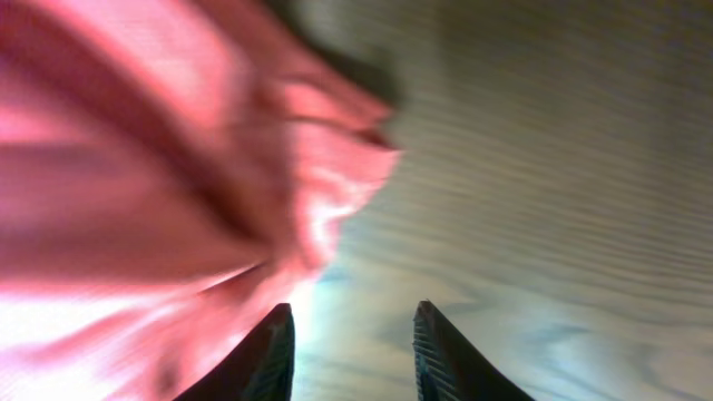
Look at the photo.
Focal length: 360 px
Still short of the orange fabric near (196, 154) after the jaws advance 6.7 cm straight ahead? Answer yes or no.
yes
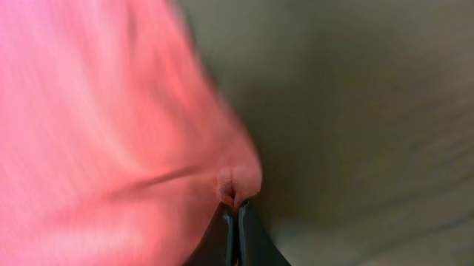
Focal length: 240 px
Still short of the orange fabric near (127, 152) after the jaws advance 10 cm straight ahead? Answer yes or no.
no
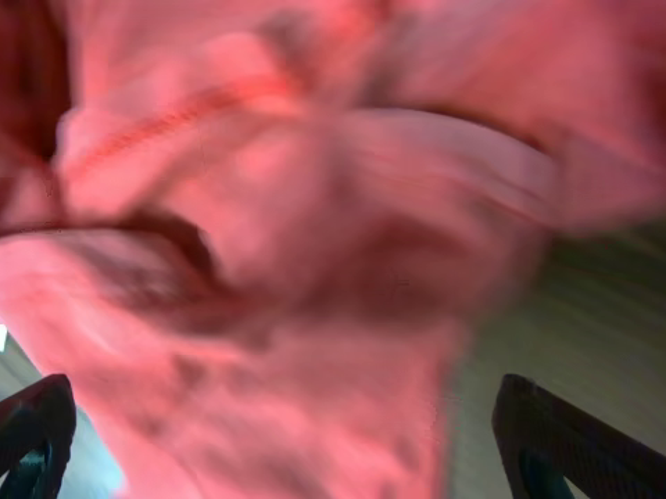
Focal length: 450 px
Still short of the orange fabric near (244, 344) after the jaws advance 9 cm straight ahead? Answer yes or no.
no
